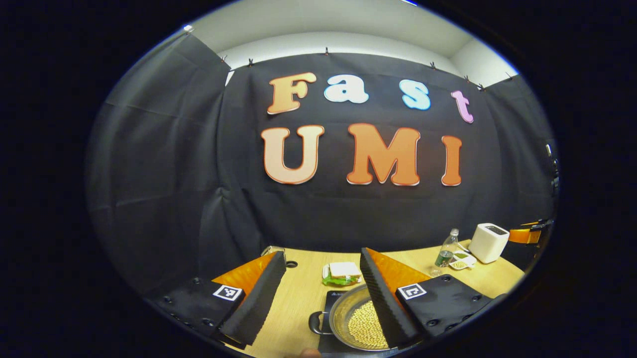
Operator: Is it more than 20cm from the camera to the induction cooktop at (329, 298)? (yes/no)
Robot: yes
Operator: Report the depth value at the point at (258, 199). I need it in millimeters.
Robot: about 822mm
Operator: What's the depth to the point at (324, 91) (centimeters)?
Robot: about 76.1cm
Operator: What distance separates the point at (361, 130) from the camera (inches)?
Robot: about 28.1in
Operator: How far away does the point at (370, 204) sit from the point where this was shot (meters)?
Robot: about 0.712m
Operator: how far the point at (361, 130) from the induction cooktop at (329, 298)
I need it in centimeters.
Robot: about 79.6cm
